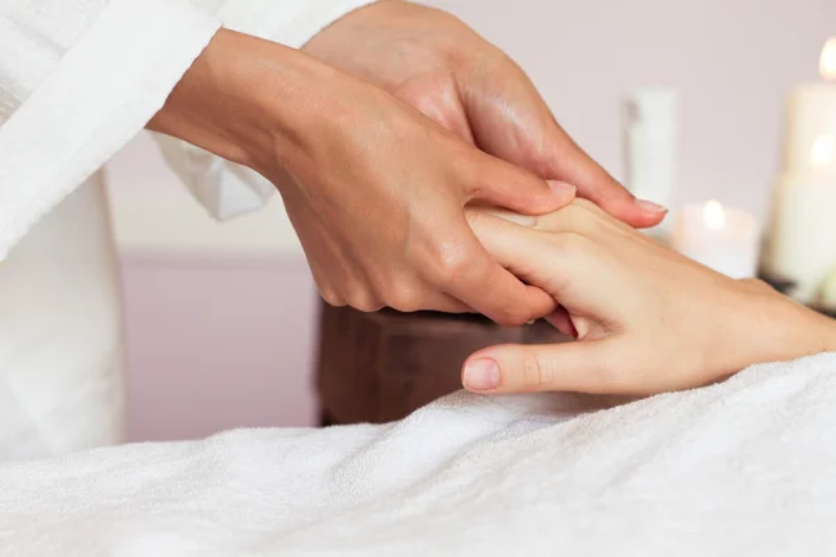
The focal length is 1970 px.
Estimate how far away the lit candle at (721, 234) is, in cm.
104.8
